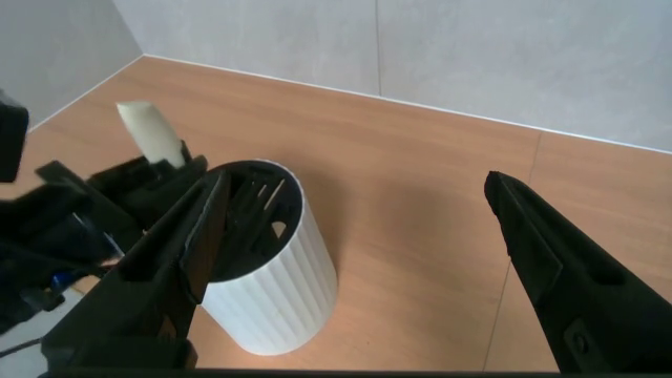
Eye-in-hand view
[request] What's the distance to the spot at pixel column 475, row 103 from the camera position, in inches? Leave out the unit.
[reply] 24.6
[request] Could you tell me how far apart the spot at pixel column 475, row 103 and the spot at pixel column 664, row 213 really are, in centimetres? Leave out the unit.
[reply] 31.6
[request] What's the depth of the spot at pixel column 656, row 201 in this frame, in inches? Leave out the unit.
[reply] 18.9
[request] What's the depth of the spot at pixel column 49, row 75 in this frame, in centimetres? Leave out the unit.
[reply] 84.7
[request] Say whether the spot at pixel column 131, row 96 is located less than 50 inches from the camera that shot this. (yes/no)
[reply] yes
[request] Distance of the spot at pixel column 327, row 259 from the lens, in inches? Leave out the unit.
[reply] 15.4
